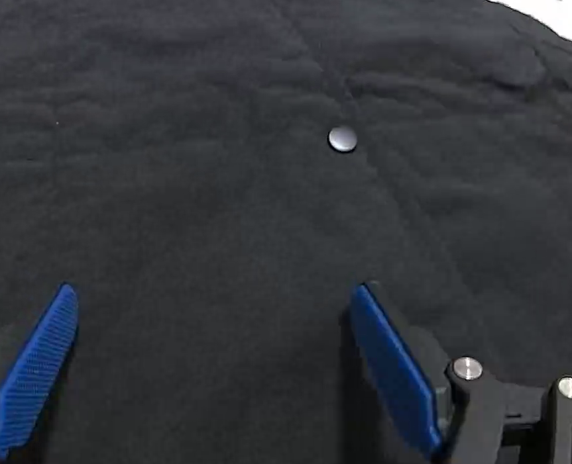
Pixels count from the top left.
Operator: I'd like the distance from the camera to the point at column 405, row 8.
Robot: about 28.2 centimetres
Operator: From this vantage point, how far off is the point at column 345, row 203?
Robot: about 16.1 centimetres
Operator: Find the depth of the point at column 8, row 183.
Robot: about 12.5 centimetres
